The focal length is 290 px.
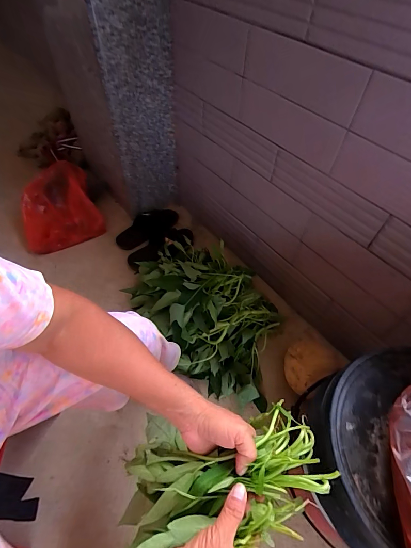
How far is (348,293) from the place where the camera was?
775mm

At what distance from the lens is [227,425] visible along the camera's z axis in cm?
34.4

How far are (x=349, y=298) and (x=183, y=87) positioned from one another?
79.4 cm

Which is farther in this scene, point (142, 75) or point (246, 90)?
point (142, 75)

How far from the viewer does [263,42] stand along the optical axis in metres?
0.643

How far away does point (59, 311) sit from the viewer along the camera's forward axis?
348 mm

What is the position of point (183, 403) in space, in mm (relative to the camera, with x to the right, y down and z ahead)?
(-28, 159, 362)

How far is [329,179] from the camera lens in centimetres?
64.9

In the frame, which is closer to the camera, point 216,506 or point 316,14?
point 216,506

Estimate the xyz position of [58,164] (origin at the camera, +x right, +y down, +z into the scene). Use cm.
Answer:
(-52.7, -39.2, 104.9)

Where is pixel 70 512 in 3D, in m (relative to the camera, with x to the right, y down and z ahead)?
(-0.295, 0.524, 0.644)

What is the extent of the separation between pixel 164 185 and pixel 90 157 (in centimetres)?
35.6

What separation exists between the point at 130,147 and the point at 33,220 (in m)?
0.452

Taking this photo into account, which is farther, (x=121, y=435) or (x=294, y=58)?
(x=121, y=435)

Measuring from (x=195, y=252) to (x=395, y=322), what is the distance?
555 millimetres

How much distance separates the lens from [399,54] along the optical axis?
0.430m

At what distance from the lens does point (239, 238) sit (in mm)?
1069

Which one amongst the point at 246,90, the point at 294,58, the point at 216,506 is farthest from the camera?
the point at 246,90

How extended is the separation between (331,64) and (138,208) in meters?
0.844

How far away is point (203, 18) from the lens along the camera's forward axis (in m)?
0.726

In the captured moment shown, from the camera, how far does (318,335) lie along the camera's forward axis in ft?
2.984

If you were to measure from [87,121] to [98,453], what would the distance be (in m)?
1.039

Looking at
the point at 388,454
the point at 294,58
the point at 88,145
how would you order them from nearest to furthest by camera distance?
the point at 388,454 < the point at 294,58 < the point at 88,145
